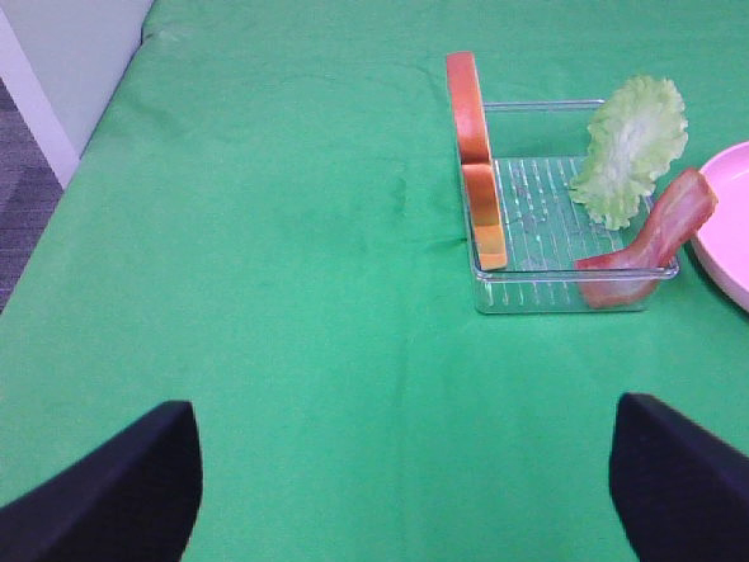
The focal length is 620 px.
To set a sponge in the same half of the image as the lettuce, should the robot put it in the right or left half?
right

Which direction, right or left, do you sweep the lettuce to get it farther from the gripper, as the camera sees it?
right

